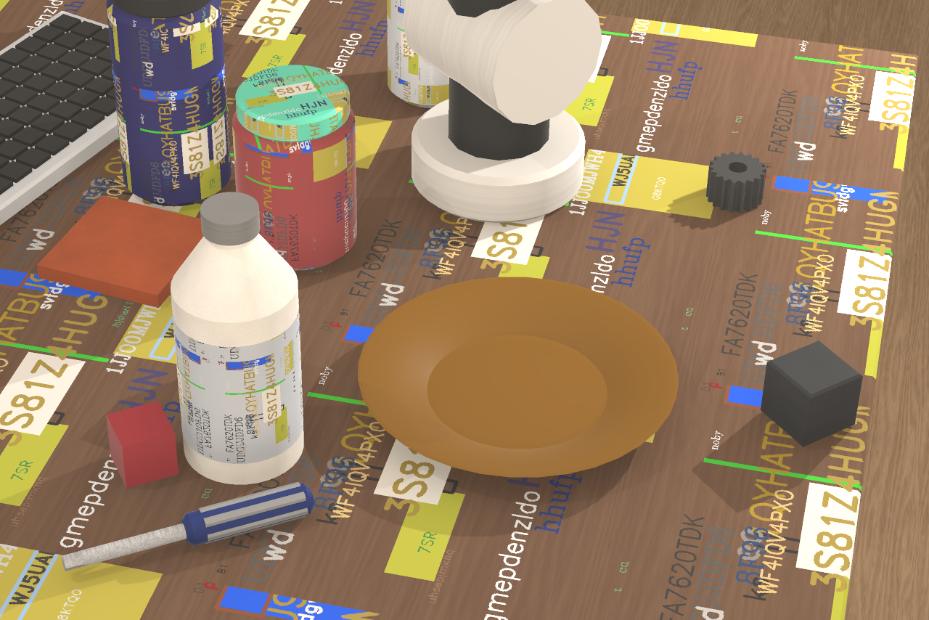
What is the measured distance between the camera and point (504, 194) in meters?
1.33

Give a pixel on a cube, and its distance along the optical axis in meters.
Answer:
[142,444], 1.128 meters

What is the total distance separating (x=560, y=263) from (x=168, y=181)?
256 millimetres

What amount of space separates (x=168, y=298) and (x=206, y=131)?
118mm

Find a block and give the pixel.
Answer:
(811, 393)

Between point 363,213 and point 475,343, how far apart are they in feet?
0.52

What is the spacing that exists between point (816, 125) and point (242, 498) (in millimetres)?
546

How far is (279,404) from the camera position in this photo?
3.683 feet

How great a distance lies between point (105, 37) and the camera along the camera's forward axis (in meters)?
1.50

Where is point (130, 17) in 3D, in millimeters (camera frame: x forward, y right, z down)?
(1278, -203, -178)

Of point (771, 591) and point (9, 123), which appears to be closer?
point (771, 591)

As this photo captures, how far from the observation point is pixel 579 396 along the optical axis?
3.948 feet

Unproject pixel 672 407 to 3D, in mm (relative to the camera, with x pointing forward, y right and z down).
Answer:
(1175, 116, 55)

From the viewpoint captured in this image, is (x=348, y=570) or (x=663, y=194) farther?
(x=663, y=194)

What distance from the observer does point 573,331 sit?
1.25 meters

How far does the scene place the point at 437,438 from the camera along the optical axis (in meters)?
1.16

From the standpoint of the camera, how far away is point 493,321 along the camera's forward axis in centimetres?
125.2

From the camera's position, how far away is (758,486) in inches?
45.28

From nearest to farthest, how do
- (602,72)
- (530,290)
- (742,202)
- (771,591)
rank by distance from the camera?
(771,591)
(530,290)
(742,202)
(602,72)
